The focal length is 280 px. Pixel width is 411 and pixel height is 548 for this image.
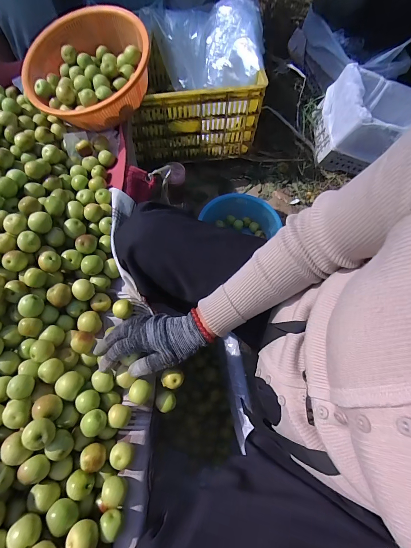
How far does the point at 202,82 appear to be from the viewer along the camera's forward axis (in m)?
1.050

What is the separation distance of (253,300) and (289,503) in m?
0.240

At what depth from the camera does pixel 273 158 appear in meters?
1.119

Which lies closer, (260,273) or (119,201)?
(260,273)

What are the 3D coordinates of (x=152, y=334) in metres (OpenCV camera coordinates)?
(-0.075, 0.086, 0.398)

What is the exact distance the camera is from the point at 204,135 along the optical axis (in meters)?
1.017

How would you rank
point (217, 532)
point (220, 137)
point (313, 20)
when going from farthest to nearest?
point (313, 20)
point (220, 137)
point (217, 532)

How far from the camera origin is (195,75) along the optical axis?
1043 mm

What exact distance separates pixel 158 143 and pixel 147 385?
2.879ft

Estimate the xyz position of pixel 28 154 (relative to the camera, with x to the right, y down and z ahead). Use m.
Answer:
(-0.353, -0.238, 0.562)

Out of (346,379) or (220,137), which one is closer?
(346,379)

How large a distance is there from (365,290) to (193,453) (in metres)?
0.621

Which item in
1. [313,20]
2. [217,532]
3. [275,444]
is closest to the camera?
[217,532]

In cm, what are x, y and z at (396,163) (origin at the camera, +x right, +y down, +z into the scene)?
(14.4, -8.3, 21.8)

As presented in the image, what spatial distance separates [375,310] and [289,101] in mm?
1261

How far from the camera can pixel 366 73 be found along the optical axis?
3.554 ft

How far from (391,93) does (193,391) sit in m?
1.313

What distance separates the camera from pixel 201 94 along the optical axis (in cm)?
86.5

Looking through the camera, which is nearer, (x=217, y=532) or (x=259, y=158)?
(x=217, y=532)

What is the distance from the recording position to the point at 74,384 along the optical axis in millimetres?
394

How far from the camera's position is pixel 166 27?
3.306 feet

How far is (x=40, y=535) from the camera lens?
12.57 inches

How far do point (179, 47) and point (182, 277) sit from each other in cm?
99.0
